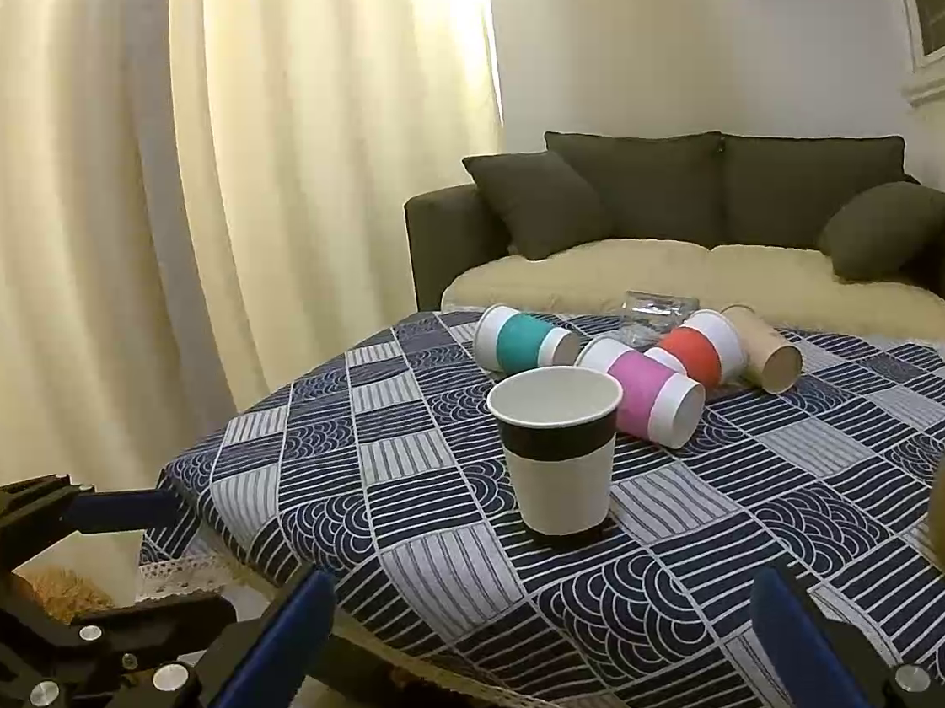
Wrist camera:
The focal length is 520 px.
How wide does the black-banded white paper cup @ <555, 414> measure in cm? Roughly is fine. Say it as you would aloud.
six centimetres
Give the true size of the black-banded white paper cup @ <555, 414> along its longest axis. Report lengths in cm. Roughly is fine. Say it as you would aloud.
ten centimetres
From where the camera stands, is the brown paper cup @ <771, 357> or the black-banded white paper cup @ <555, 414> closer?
the black-banded white paper cup
